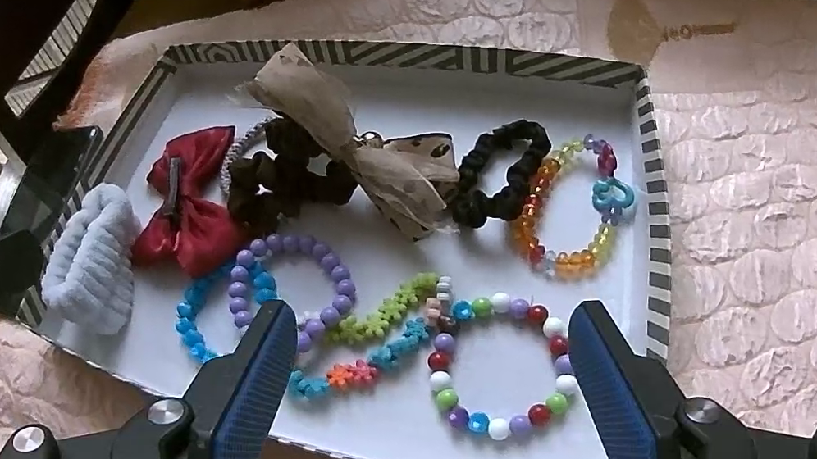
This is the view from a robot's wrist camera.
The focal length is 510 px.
### Camera-to-black scrunchie at (472, 207) range? Tell me briefly.
The depth is 242mm.

### the black scrunchie at (472, 207) how wide
Tell me briefly.
Roughly 38mm.

### Give me the depth of the beige fabric bow at (408, 178). Tell me briefly.
I'd say 237mm.

### What's the distance to the dark brown scrunchie at (267, 188) from the camera position? Tell me briefly.
Depth: 256mm.

